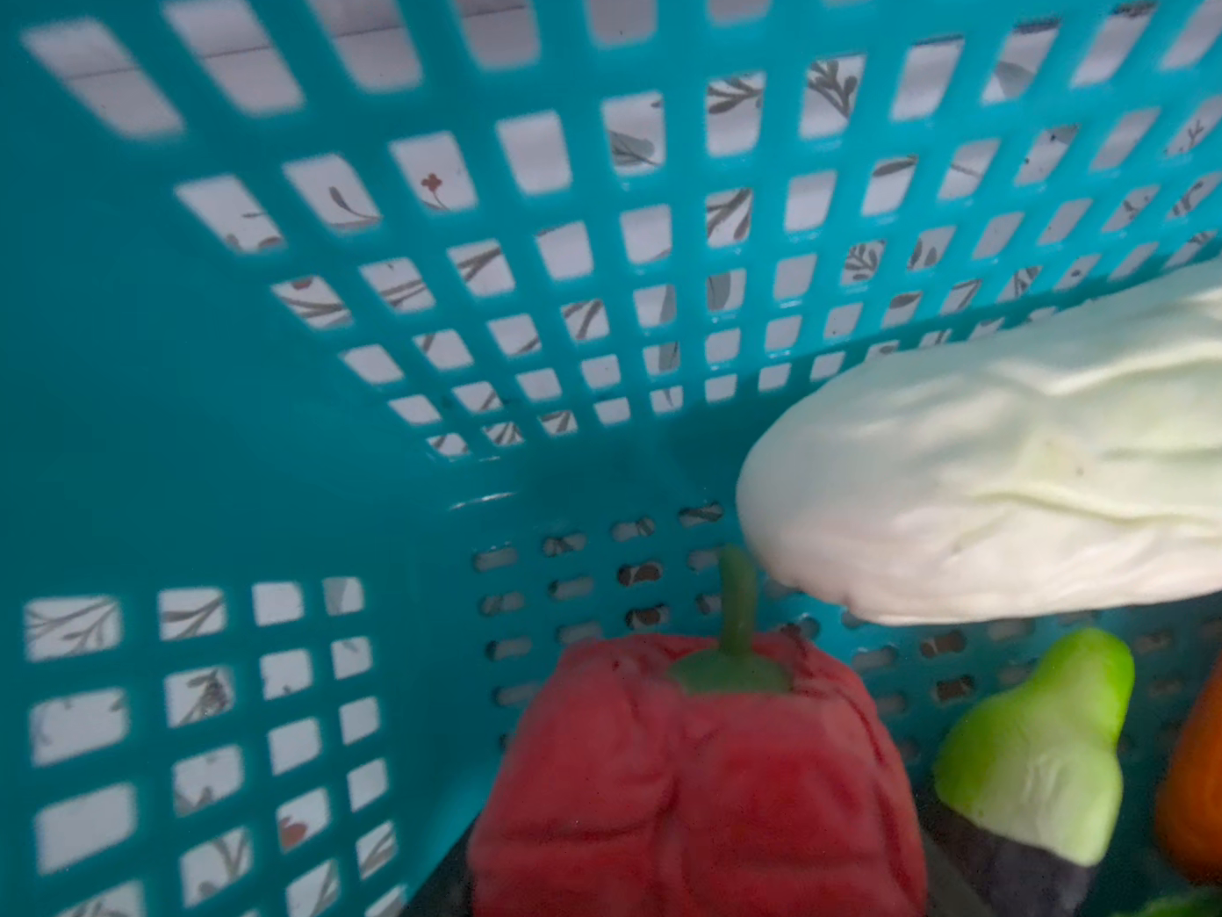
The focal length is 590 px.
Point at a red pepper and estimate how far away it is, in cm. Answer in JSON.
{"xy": [700, 862], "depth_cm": 6.9}
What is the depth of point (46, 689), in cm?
6.5
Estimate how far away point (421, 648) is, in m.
0.121
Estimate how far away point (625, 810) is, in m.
0.071
